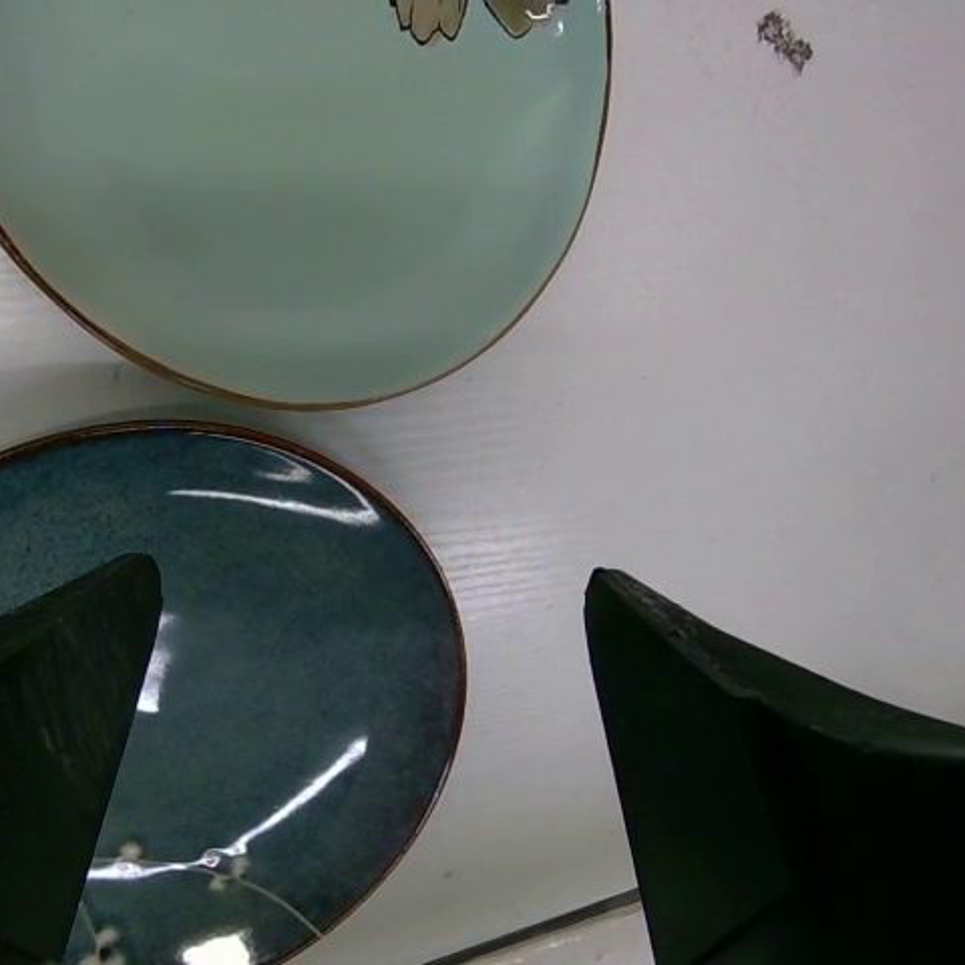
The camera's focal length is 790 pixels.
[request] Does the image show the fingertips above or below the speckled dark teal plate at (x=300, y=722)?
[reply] The fingertips appear above the speckled dark teal plate at (x=300, y=722) in the image.
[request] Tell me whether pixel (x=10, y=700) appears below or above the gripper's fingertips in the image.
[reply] Pixel (x=10, y=700) appears below the gripper's fingertips in the image.
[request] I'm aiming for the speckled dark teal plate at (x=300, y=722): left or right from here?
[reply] To reach the speckled dark teal plate at (x=300, y=722), the hand has to go left.
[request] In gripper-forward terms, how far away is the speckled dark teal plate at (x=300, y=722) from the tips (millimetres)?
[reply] In the gripper's forward direction, the gap from the tips to the speckled dark teal plate at (x=300, y=722) measures 34 millimetres.
